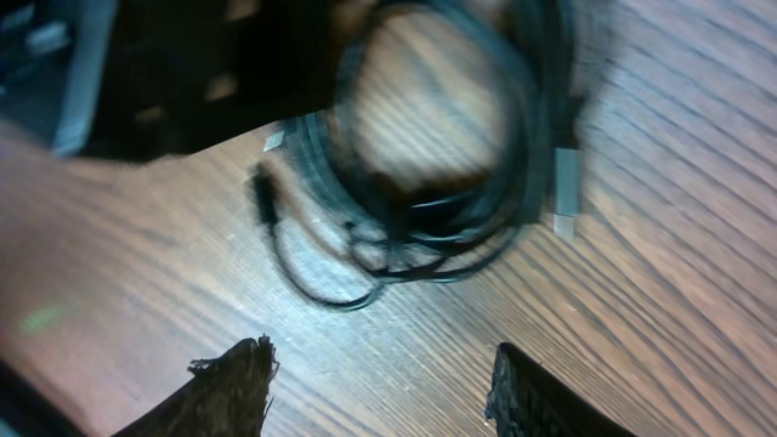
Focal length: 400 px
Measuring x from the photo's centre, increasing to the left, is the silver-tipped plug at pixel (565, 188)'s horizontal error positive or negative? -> negative
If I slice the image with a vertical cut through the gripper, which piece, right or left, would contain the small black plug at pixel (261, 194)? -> left
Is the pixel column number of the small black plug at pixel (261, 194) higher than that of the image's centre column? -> no
